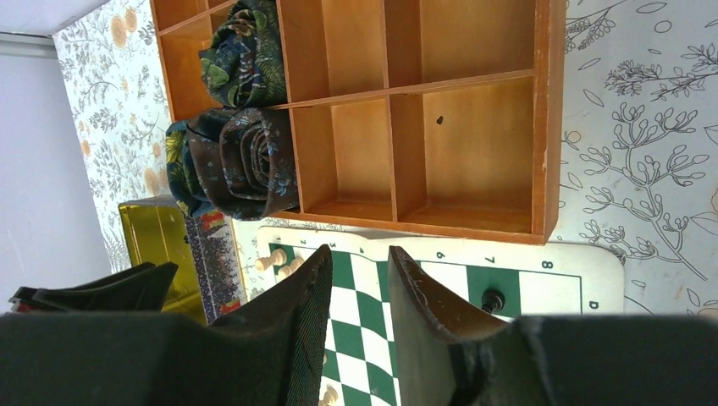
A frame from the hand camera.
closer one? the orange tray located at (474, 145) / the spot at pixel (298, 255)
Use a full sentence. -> In this photo, of the orange tray located at (474, 145) and the spot at pixel (298, 255), the one closer to the camera is the orange tray located at (474, 145).
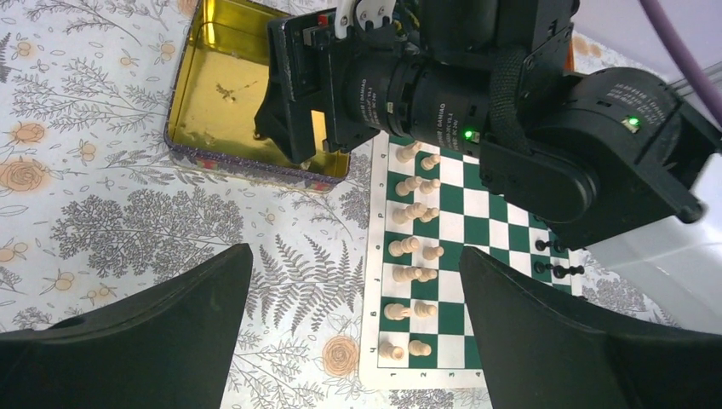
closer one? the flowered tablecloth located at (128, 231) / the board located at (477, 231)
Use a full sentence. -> In this photo, of the flowered tablecloth located at (128, 231) and the board located at (477, 231), the one closer to the camera is the flowered tablecloth.
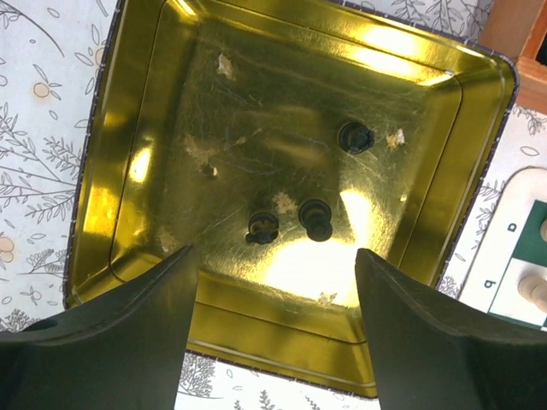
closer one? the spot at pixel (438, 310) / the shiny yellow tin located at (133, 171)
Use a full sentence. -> In this photo, of the spot at pixel (438, 310) and the shiny yellow tin located at (133, 171), the one closer to the camera is the spot at pixel (438, 310).
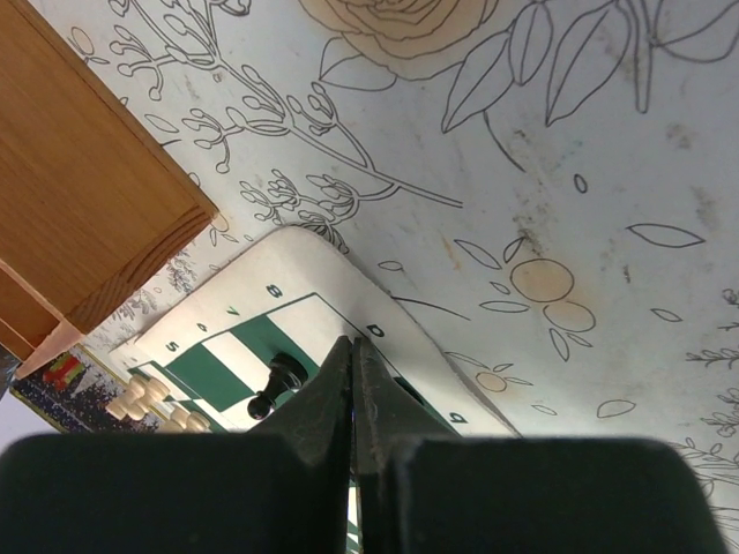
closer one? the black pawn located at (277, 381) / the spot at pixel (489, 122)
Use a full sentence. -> In this photo, of the black pawn located at (277, 381) and the spot at pixel (489, 122), the one closer to the camera is the spot at pixel (489, 122).
